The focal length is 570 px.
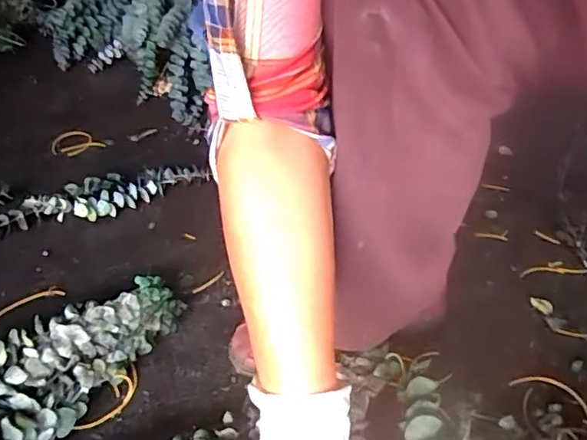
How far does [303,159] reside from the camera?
13.21 inches

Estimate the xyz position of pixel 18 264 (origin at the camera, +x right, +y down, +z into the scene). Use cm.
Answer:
(-34.0, 5.6, 70.2)

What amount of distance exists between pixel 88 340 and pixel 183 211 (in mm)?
259

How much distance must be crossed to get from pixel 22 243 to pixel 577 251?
2.254 feet

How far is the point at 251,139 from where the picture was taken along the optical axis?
32.2 cm

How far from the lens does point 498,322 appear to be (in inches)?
23.87

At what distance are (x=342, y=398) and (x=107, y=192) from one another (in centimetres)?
53.2

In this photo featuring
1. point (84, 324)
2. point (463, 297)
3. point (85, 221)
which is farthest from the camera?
point (85, 221)

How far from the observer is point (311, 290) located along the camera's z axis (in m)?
0.338

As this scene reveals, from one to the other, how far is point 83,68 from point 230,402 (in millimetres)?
811

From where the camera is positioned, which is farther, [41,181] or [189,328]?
[41,181]

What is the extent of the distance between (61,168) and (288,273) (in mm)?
642

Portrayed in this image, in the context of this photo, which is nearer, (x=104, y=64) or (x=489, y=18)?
(x=489, y=18)

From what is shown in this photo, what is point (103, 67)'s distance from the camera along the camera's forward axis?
3.548 feet

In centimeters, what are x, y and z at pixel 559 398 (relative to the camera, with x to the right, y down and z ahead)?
(25.0, 16.8, 53.1)

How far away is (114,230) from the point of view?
0.745 metres

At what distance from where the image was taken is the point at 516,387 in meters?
0.541

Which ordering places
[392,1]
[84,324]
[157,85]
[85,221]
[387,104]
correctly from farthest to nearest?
[157,85]
[85,221]
[84,324]
[387,104]
[392,1]

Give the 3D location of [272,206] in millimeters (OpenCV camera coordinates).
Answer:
(-13, -8, 330)

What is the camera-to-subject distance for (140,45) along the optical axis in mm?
1044

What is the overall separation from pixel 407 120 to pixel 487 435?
29.2 cm

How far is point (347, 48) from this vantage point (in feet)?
0.993

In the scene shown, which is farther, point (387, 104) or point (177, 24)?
point (177, 24)
